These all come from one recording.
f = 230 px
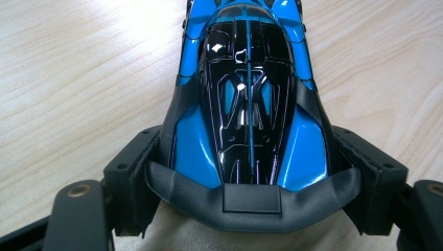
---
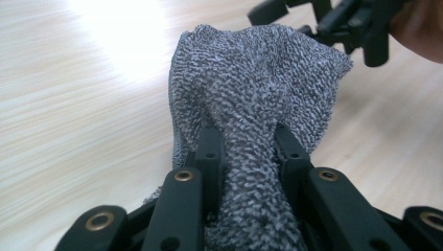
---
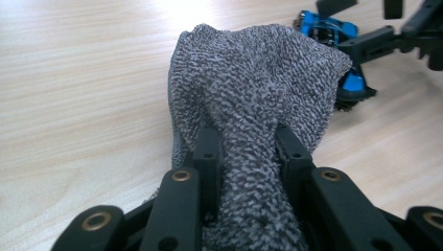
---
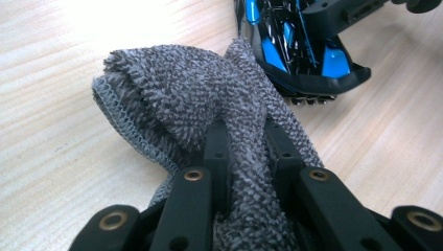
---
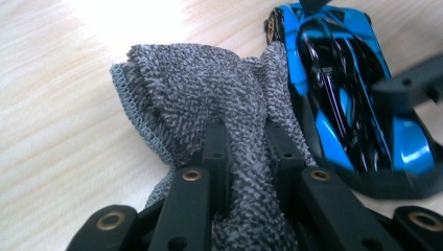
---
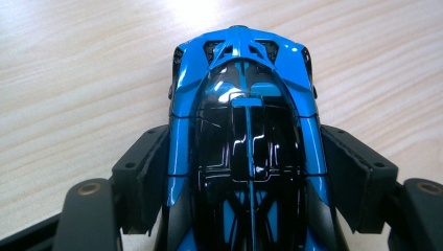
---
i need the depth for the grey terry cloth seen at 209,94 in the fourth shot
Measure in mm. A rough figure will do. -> Approx. 84 millimetres
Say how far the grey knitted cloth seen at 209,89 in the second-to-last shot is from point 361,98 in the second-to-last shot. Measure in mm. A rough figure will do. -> Approx. 78 millimetres
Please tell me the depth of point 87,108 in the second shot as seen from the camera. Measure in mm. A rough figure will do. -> Approx. 216 millimetres
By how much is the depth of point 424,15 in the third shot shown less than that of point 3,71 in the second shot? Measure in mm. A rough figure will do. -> 56 millimetres
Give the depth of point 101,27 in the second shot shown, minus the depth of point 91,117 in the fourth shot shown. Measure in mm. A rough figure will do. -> 161 millimetres
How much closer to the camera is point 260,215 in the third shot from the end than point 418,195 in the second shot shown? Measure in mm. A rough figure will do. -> 156 millimetres
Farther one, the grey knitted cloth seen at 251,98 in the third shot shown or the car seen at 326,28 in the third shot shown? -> The car
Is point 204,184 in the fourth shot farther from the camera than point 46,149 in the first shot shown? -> No
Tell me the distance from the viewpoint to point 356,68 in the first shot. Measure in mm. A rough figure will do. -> Approx. 139 millimetres
